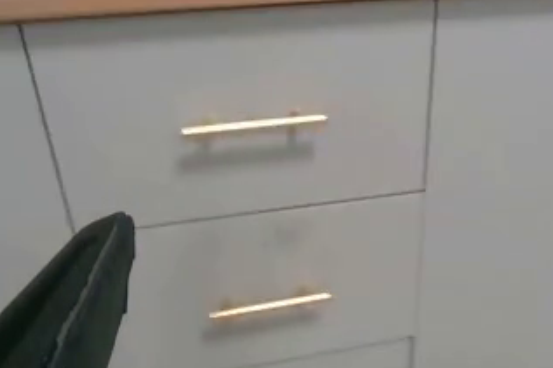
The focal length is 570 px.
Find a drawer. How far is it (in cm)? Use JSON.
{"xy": [152, 75], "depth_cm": 54.4}
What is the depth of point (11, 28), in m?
0.50
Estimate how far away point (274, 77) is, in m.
0.57
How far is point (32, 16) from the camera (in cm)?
48.4
